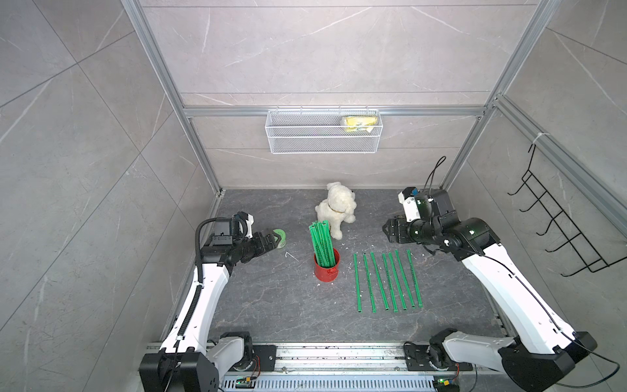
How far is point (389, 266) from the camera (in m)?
0.951
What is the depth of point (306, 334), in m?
0.801
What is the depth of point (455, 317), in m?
0.833
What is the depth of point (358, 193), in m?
1.212
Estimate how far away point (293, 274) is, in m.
0.935
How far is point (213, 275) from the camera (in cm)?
50.6
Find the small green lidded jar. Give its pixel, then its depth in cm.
(280, 232), 100.4 cm
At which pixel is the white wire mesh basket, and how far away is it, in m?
(356, 131), 0.909 m
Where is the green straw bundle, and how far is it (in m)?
(320, 230), 0.843 m
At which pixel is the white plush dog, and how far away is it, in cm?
(339, 207), 94.2 cm
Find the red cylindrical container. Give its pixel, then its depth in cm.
(326, 274), 85.0 cm
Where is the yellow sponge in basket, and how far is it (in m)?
(352, 123), 0.870 m
